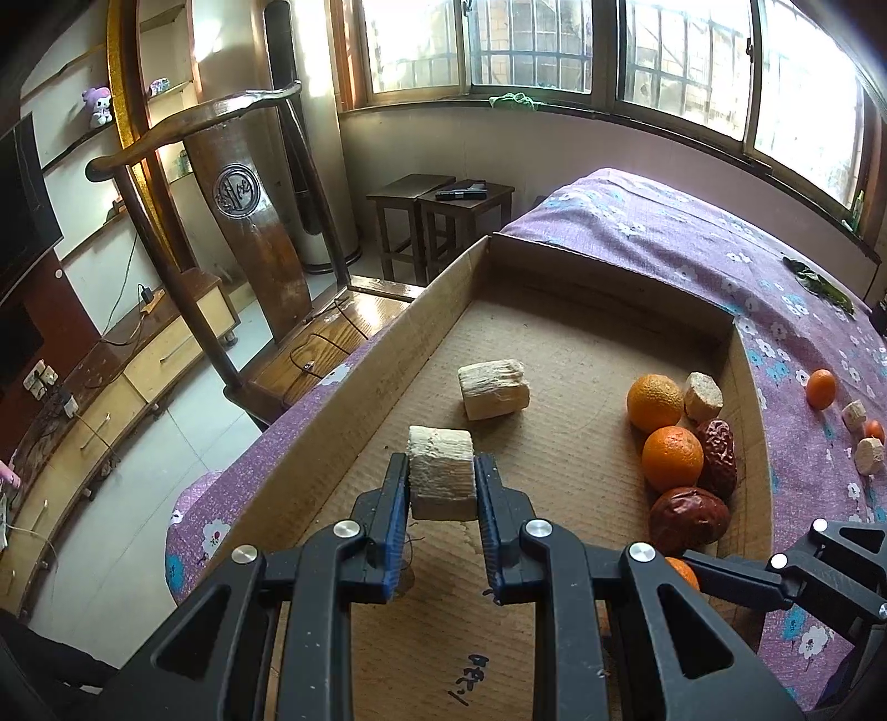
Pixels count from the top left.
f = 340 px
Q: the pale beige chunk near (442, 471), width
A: 2.0 centimetres
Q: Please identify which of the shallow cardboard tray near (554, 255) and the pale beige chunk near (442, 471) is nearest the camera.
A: The pale beige chunk
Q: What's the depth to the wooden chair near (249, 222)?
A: 50.2 centimetres
